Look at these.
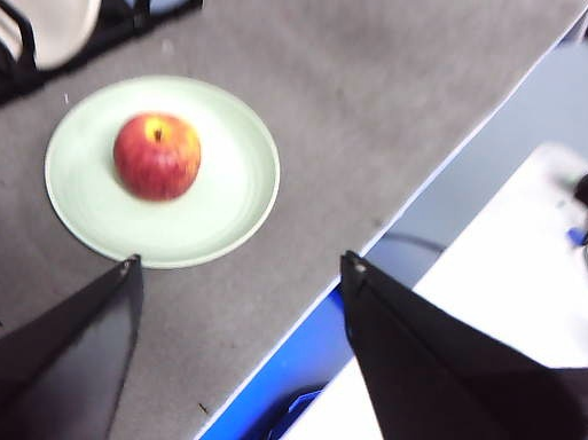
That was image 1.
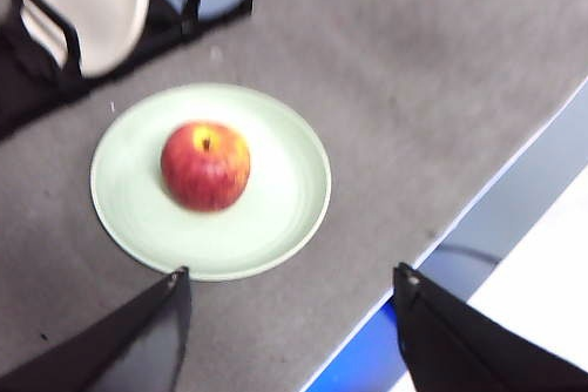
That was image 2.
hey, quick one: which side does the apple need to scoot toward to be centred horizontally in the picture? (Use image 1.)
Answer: right
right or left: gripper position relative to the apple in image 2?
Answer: right
